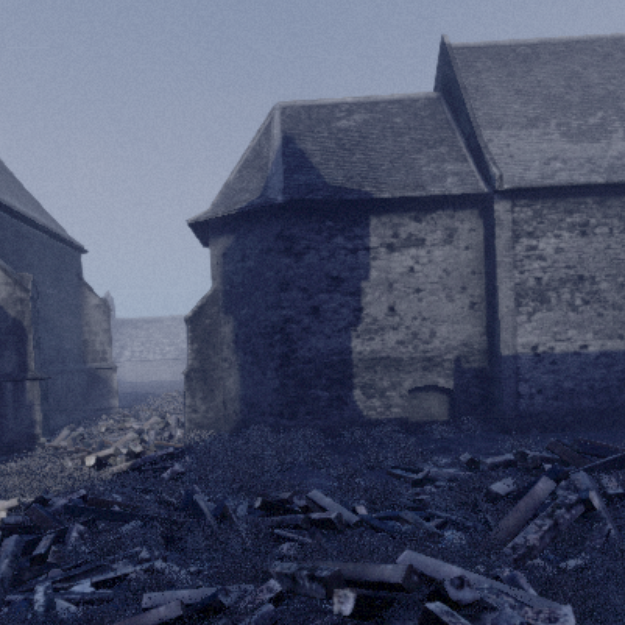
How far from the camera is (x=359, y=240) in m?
15.4

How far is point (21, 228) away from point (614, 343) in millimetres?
18755

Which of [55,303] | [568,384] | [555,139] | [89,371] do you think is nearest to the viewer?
[568,384]

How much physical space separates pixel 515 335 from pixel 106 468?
453 inches

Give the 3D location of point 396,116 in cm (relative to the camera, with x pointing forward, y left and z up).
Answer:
(1836, -279, 665)

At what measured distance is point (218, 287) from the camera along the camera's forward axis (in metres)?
16.8

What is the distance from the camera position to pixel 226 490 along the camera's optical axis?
8.41 m

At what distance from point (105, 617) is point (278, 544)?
8.42 feet

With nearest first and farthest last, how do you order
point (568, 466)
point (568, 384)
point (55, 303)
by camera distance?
point (568, 466) → point (568, 384) → point (55, 303)

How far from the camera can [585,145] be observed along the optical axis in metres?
16.3

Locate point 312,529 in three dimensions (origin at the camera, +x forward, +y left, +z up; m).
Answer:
(6.45, 0.01, -2.92)

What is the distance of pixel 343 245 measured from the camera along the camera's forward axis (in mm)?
15318

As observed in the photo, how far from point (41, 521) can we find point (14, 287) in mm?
9731

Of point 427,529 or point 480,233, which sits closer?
point 427,529

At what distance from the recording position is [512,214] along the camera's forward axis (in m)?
15.1

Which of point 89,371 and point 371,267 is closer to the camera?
point 371,267

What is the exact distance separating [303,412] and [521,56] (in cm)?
1450

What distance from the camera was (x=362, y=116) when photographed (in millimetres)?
18380

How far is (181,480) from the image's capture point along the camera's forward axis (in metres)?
8.89

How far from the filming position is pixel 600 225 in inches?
602

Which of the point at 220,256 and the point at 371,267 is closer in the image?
the point at 371,267

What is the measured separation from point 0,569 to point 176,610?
2680mm

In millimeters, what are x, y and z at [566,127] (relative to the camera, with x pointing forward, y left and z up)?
(16819, -7696, 5567)
